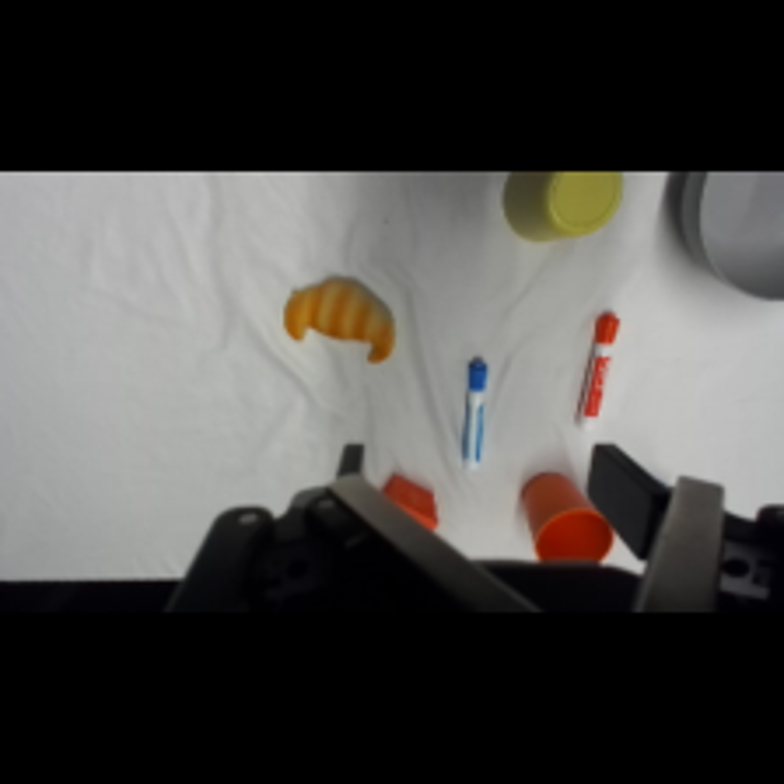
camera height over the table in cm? 42.3
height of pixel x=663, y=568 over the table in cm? 36.5
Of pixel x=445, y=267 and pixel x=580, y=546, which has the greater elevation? pixel x=580, y=546
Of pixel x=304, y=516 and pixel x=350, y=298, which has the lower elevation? pixel x=350, y=298
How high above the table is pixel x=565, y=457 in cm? 0.0
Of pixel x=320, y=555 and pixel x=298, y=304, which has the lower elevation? pixel x=298, y=304
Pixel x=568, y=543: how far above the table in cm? 4.9
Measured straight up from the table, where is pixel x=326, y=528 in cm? 34.3
